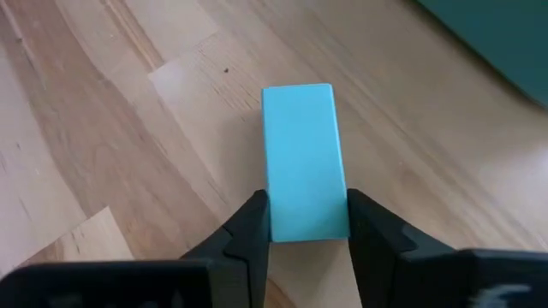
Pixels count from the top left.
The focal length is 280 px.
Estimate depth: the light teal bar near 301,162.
100 millimeters
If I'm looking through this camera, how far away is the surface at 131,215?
113 millimeters
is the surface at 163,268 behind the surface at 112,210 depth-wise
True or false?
false
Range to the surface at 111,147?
122 millimeters
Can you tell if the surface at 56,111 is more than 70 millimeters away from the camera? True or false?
true
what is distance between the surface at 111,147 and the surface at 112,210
28 millimeters
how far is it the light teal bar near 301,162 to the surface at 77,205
96 millimeters
